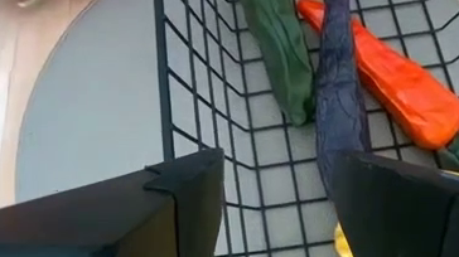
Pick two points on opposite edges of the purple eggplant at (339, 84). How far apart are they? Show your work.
Physical size ≈ 3.0 cm
Opposite edges: (314, 85), (358, 84)
Size in the image = √((358 − 314)² + (85 − 84)²) = 44 px
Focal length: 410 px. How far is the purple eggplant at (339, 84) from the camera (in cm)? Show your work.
Depth = focal length × physical size ÷ size in the image = 410 × 3.0 ÷ 44 = 28.0 cm
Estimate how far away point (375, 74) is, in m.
0.29
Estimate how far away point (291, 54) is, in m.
0.31
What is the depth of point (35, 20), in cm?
38.8
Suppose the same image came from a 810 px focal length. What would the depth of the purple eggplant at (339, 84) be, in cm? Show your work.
Depth = focal length × physical size ÷ size in the image = 810 × 3.0 ÷ 44 = 55.2 cm
